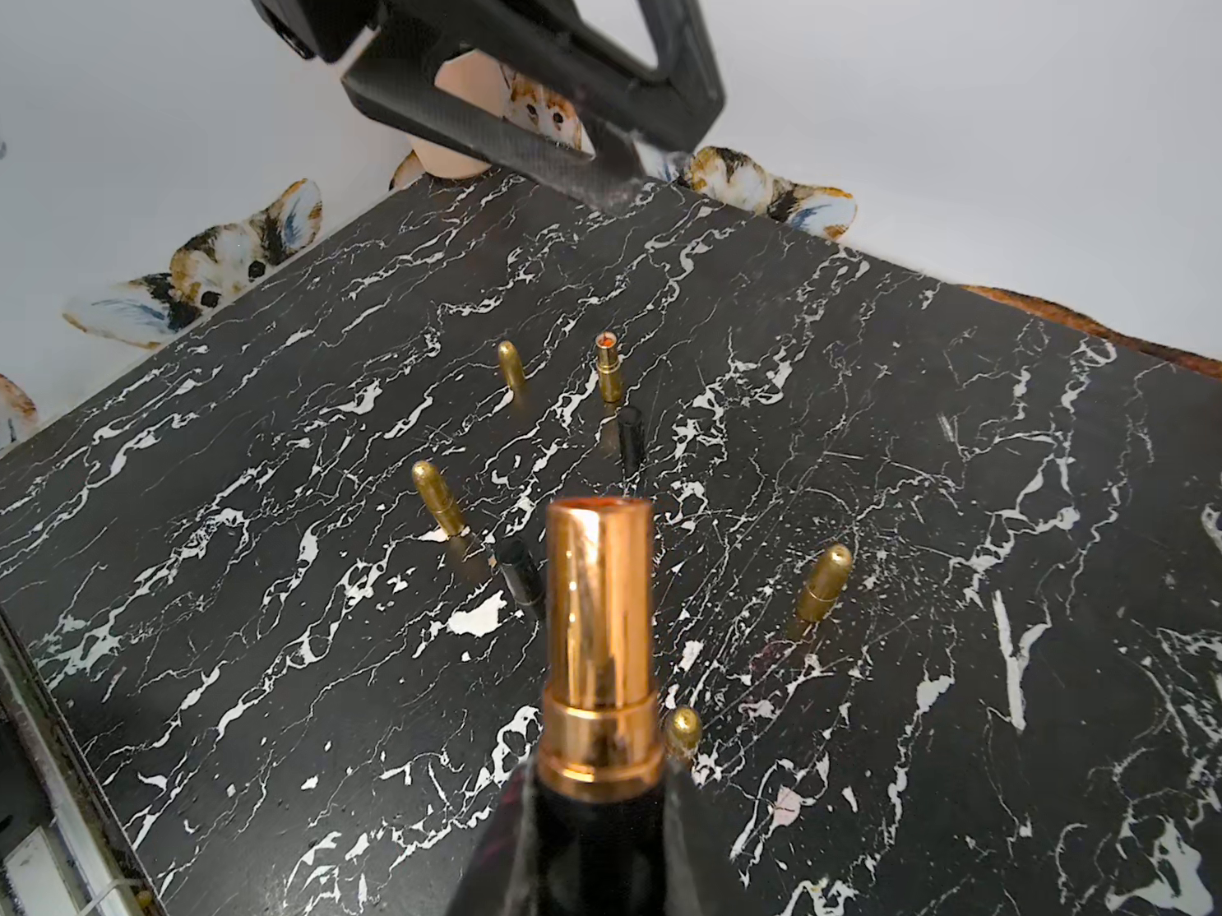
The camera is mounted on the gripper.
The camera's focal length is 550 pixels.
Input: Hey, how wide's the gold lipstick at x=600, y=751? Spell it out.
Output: Fourteen millimetres
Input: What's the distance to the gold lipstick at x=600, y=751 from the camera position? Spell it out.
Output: Seventy-two millimetres
